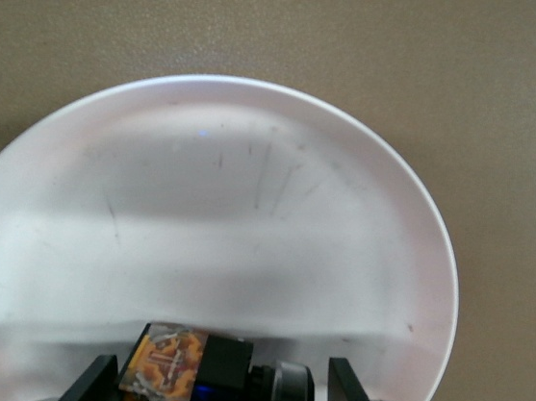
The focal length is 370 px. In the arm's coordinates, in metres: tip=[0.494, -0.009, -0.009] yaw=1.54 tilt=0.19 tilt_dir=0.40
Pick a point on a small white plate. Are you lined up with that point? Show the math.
Small white plate: at (226, 204)
Going straight down, the gripper lands at: (227, 367)
Error right in the image ≈ 0.003 m
Error up in the image ≈ 0.075 m
Image right, in the arm's axes = (cos(yaw), sin(yaw)) = (cos(1.54), sin(1.54)) = (0.031, 1.000)
Image up, in the arm's axes = (-sin(yaw), cos(yaw)) = (-1.000, 0.031)
Move = error right × image right + error up × image up = 0.003 × (0.031, 1.000) + 0.075 × (-1.000, 0.031) = (-0.075, 0.005) m
Goal = tip + move = (0.494, -0.009) + (-0.075, 0.005) = (0.419, -0.004) m
Distance to move = √((-0.075)² + 0.005²) = 0.075 m
Lined up (within 0.02 m)? 0.075 ≥ 0.02, so no
